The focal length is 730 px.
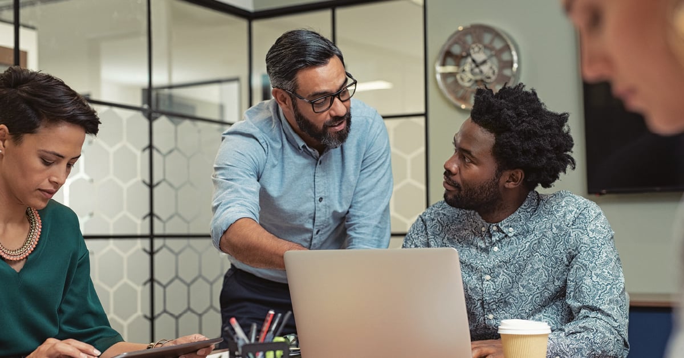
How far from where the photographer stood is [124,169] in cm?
395

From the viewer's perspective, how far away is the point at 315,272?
1357mm

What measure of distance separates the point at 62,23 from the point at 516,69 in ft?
7.84

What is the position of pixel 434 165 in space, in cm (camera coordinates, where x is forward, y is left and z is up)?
(424, -54, 8)

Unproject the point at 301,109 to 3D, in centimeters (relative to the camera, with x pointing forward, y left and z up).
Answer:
(200, 11, 19)

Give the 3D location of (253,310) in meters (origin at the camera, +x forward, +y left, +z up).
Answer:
(2.12, 0.26, -0.38)

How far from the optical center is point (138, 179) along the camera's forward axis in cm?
403

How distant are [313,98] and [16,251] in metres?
0.83

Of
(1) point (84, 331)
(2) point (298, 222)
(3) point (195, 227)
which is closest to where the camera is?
(1) point (84, 331)

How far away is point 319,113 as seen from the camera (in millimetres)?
1976

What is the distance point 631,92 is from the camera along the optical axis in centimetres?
30

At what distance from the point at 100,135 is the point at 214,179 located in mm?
1976

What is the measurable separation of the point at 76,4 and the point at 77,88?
440 millimetres

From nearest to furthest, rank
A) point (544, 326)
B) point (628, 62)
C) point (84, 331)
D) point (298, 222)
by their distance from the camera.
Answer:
1. point (628, 62)
2. point (544, 326)
3. point (84, 331)
4. point (298, 222)

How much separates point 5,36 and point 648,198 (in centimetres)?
318

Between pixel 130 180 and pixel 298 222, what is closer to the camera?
pixel 298 222

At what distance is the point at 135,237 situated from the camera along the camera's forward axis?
4.00m

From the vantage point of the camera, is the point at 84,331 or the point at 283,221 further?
the point at 283,221

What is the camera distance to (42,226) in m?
1.79

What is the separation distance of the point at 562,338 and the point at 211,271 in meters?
3.22

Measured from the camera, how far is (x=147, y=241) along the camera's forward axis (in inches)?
161

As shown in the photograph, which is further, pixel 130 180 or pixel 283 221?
pixel 130 180

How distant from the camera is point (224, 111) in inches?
183
